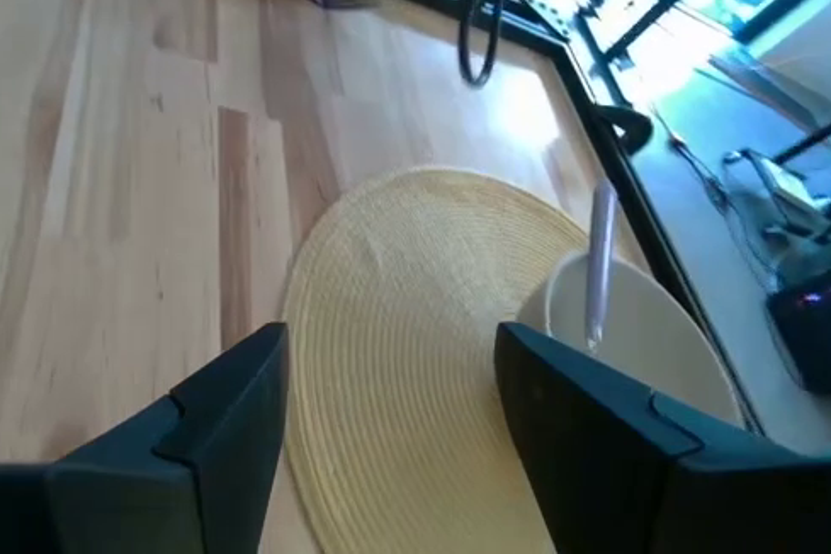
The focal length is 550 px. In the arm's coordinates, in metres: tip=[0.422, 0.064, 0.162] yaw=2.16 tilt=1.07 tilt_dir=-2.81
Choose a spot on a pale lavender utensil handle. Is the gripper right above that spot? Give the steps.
Pale lavender utensil handle: at (600, 250)
Going straight down, the gripper lands at: (210, 515)
Error right in the picture ≈ 0.181 m
Error up in the picture ≈ 0.136 m
Picture right, in the arm's axes = (cos(yaw), sin(yaw)) = (cos(2.16), sin(2.16)) = (-0.556, 0.831)
Picture up, in the arm's axes = (-sin(yaw), cos(yaw)) = (-0.831, -0.556)
Move = error right · picture right + error up · picture up = 0.181 · (-0.556, 0.831) + 0.136 · (-0.831, -0.556) = (-0.214, 0.075) m
New position = tip + move = (0.422, 0.064) + (-0.214, 0.075) = (0.208, 0.139) m
Distance to move = √((-0.214)² + 0.075²) = 0.227 m
Lined up (within 0.02 m)? 0.227 ≥ 0.02, so no
